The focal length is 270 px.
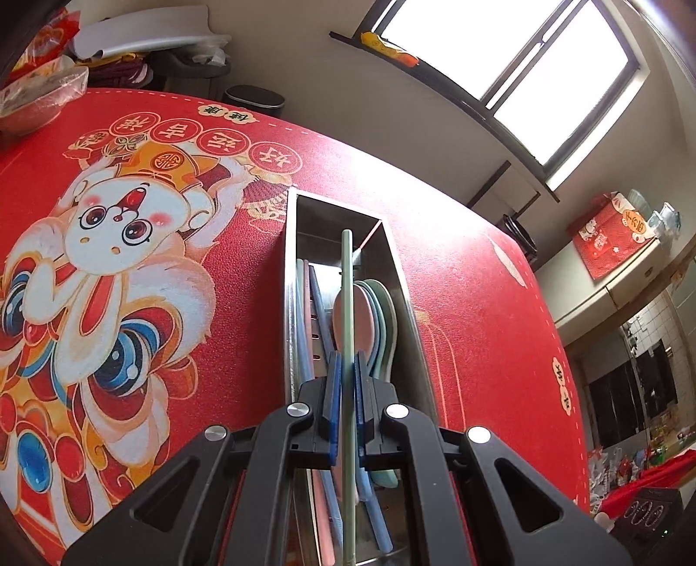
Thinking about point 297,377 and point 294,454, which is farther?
point 297,377

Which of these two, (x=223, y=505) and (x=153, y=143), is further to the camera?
(x=153, y=143)

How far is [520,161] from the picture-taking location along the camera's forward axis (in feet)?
3.562

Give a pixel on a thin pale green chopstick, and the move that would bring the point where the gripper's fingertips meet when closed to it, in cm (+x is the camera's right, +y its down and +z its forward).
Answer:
(346,278), offset (0.1, -4.1, 1.0)

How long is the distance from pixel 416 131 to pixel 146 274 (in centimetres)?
119.5

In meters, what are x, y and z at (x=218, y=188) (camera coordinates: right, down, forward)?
(-0.124, -0.099, 0.227)

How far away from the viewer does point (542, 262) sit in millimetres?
1665

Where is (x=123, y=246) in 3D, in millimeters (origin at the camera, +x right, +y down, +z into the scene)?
(-169, -33, 149)

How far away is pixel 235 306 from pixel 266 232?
8.0 cm

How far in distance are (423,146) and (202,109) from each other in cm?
103.8

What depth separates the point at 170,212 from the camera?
0.186 meters

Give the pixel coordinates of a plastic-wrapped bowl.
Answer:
(34, 100)

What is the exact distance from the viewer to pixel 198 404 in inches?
4.98

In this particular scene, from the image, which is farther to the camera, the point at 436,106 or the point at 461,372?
the point at 436,106

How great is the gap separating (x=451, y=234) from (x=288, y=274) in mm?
328

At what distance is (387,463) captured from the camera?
68 millimetres

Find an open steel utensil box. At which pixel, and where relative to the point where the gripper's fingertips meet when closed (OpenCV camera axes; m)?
(290, 261), offset (-0.035, -0.053, 0.034)

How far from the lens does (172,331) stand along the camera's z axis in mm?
141

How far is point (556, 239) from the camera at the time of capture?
147.9cm

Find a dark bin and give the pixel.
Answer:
(255, 100)

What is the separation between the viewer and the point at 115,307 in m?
0.127
